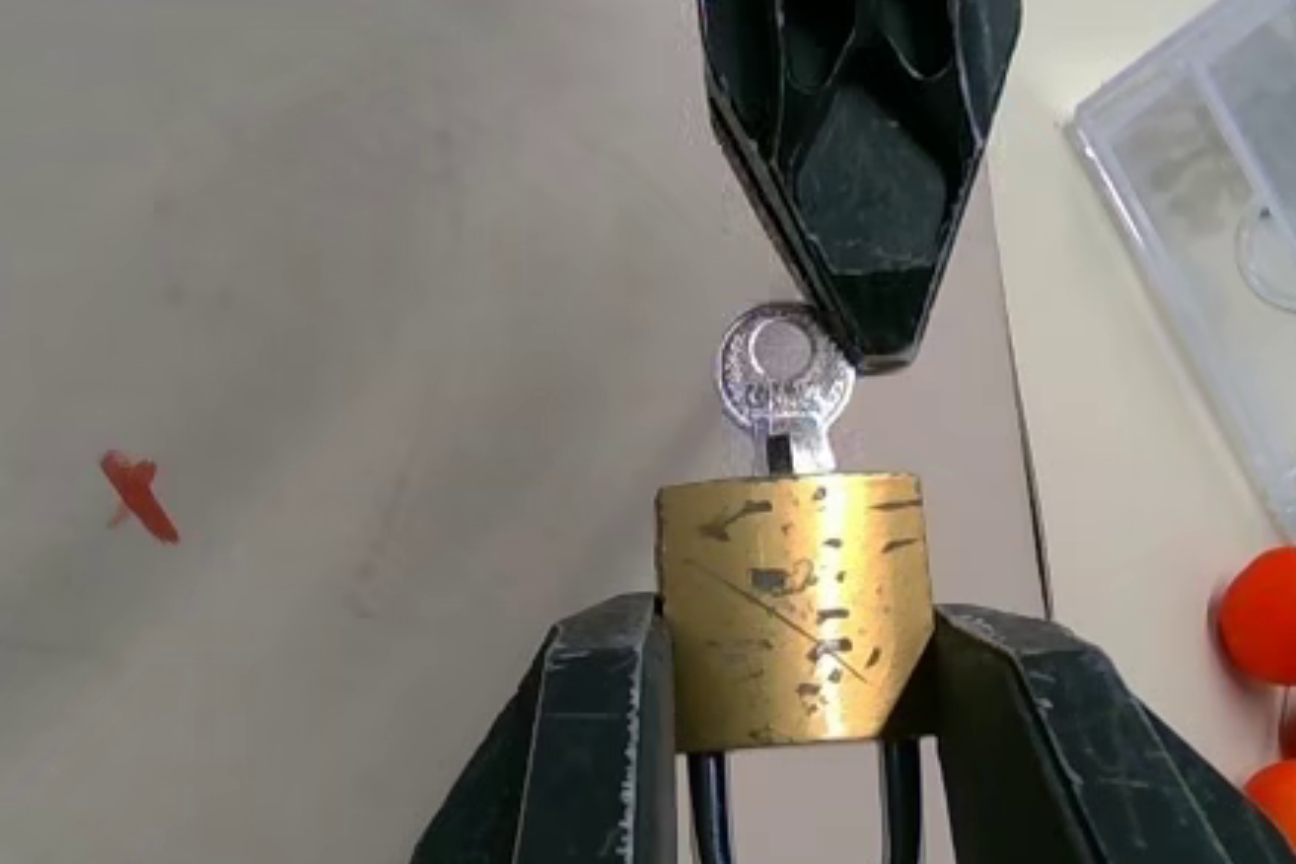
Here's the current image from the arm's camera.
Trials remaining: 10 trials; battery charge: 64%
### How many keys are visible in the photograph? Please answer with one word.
One

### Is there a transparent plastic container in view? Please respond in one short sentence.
Yes, a transparent plastic container is in view.

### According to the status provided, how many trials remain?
10 trials remain.

### Quick check: width of the brass padlock near (x=794, y=613)?
Roughly 2.3 centimetres.

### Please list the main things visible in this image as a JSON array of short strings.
["padlock", "key", "black gripper fingers", "clear plastic case", "orange-red round objects", "red mark", "grey surface"]

